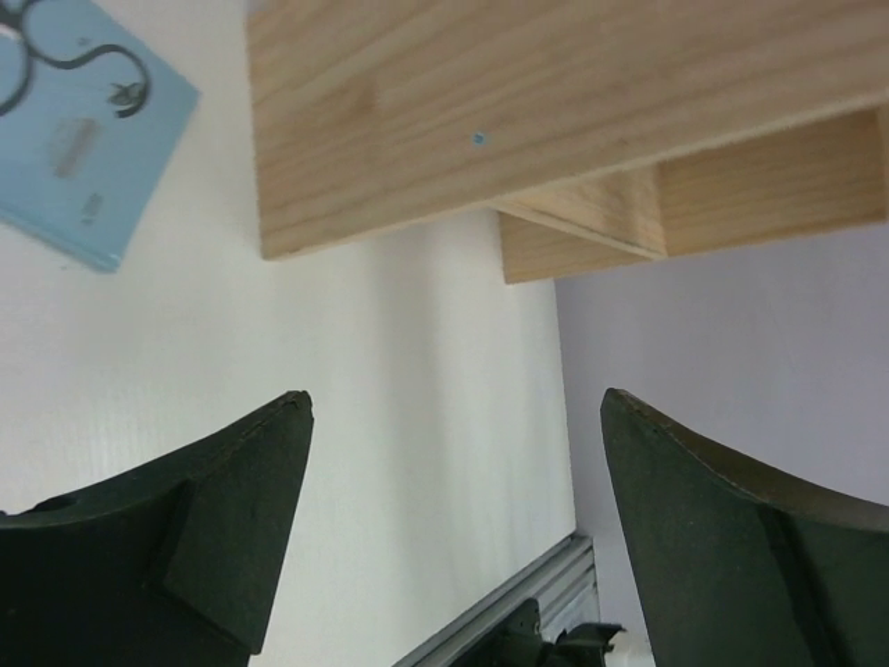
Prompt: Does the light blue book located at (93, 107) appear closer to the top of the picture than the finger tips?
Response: yes

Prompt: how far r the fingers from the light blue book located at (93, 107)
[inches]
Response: 12.9

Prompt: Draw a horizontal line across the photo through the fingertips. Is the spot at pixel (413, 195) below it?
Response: no

